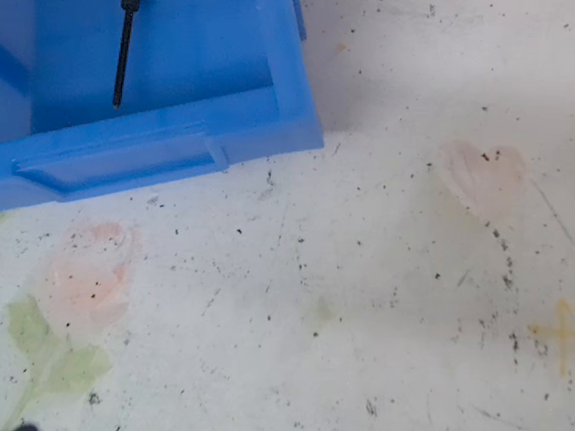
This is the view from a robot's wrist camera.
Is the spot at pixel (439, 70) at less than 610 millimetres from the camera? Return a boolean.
true
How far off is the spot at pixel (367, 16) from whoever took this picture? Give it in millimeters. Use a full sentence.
The spot at pixel (367, 16) is at a depth of 268 millimetres.
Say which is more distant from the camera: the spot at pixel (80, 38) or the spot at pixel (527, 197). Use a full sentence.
Measured from the camera, the farther of the spot at pixel (80, 38) and the spot at pixel (527, 197) is the spot at pixel (80, 38).
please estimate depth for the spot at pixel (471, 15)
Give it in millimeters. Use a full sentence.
The spot at pixel (471, 15) has a depth from the camera of 260 millimetres.
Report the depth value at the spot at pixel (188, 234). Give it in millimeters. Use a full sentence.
The distance from the camera to the spot at pixel (188, 234) is 263 millimetres.
